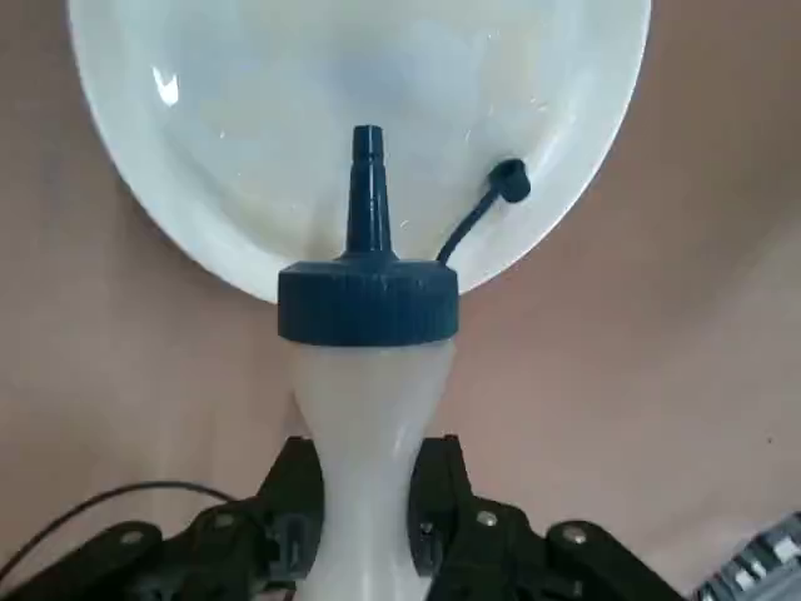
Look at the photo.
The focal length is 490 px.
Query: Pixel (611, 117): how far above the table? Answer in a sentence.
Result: It's 23 mm up.
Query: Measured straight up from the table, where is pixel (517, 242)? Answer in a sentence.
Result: Its height is 23 mm.
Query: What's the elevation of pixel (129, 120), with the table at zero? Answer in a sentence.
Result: It's 16 mm up.
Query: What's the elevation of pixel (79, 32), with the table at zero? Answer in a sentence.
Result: Its height is 18 mm.
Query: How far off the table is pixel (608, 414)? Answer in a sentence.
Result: It's 0 mm up.
